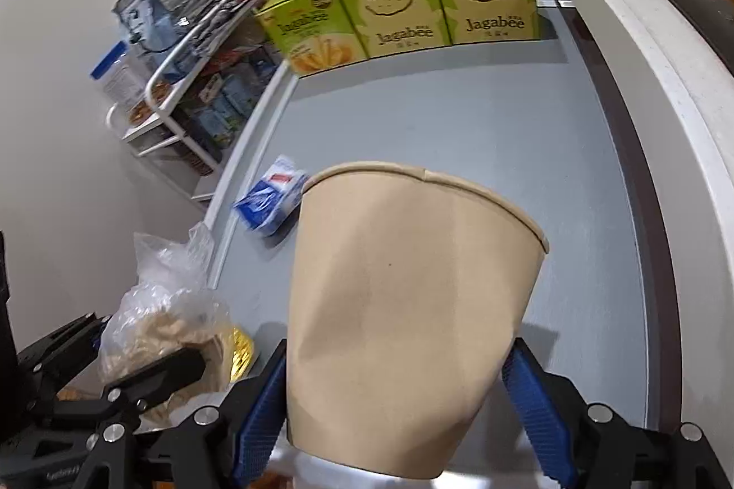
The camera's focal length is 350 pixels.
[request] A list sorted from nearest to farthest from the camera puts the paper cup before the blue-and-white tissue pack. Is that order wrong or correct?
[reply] correct
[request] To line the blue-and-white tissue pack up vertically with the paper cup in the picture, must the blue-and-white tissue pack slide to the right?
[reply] yes
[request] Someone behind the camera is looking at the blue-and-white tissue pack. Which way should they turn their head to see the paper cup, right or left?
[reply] right
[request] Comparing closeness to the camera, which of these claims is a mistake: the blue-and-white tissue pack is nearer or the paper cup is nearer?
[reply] the blue-and-white tissue pack is nearer
